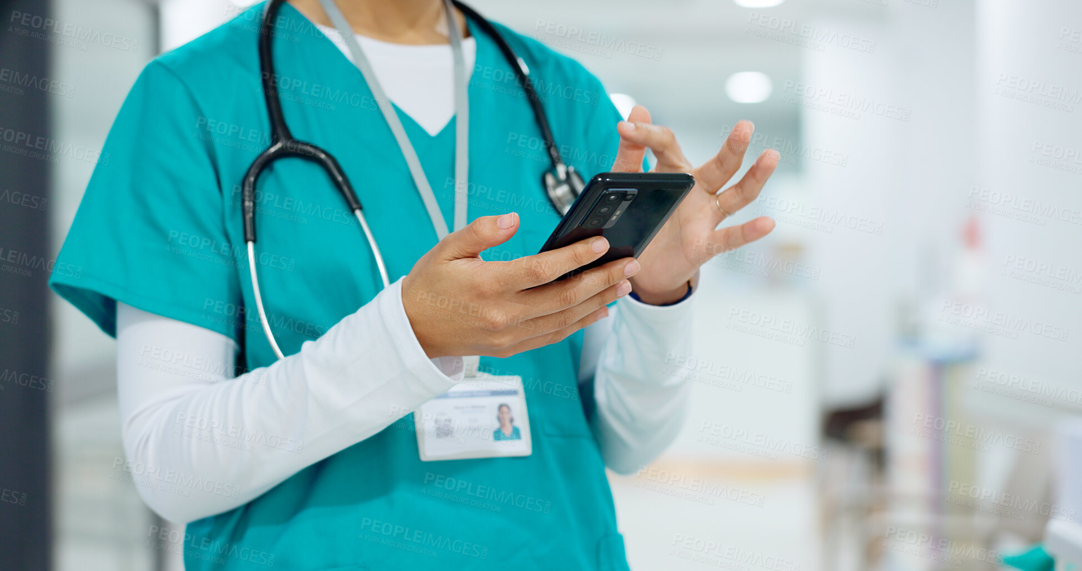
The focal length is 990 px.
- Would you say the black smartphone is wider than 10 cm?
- no
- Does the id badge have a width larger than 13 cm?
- no
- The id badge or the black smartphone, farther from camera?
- the id badge
